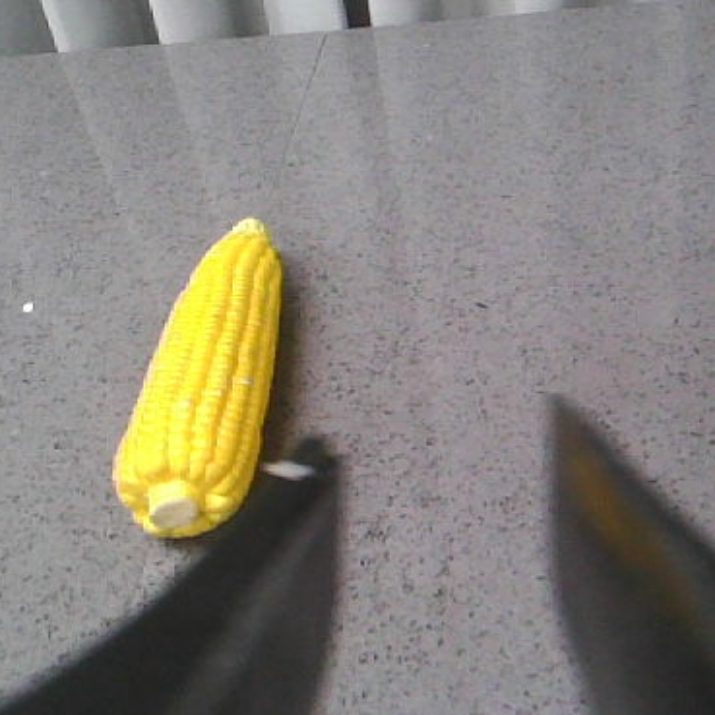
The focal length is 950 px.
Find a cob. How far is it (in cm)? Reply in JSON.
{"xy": [186, 458], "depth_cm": 33.1}
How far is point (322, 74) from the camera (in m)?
0.681
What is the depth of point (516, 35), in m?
0.698
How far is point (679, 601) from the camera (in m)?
0.076
